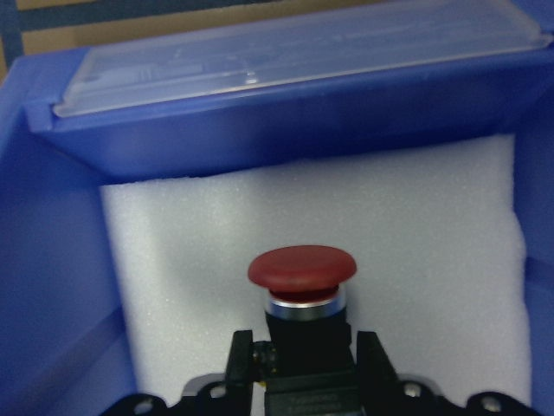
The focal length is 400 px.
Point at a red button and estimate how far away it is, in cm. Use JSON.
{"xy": [295, 269], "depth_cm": 15.8}
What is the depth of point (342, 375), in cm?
13.7
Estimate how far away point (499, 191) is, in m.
0.186
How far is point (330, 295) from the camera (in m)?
0.155
